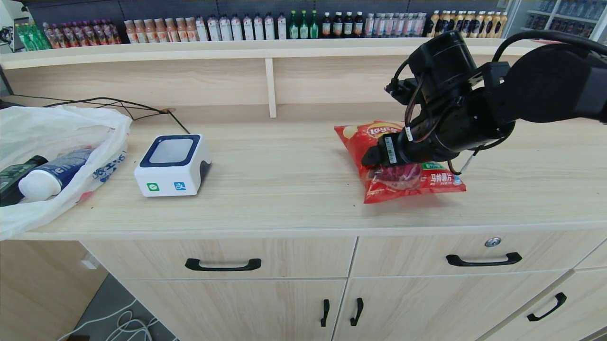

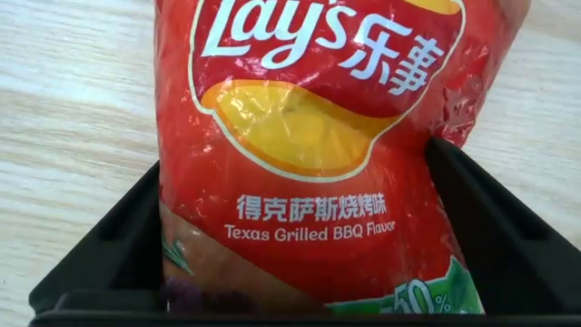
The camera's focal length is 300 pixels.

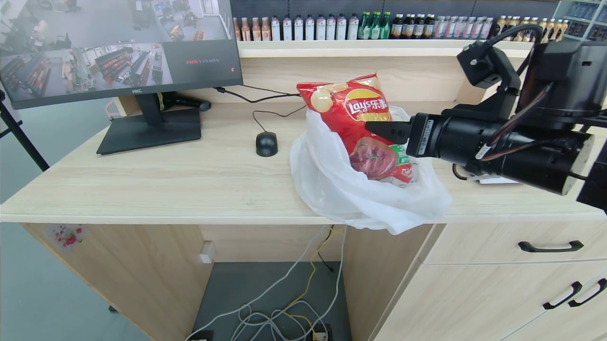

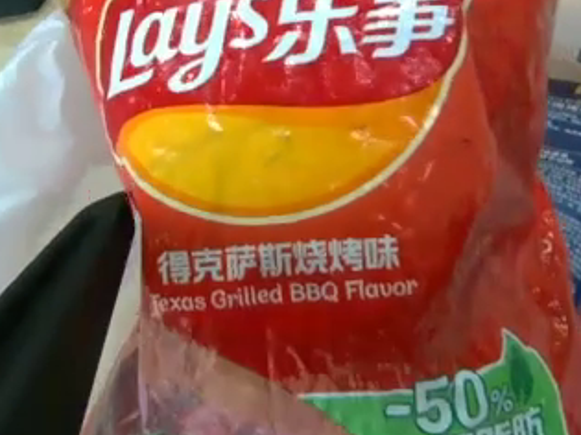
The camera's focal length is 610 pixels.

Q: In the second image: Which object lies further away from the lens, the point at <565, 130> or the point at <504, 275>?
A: The point at <565, 130>
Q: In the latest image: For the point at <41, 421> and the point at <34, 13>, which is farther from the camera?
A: The point at <34, 13>
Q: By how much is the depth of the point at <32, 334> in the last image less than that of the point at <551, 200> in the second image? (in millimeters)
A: 56 millimeters
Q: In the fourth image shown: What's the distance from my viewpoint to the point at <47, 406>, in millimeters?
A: Roughly 85 millimeters
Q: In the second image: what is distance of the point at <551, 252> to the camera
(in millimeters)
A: Roughly 73 millimeters
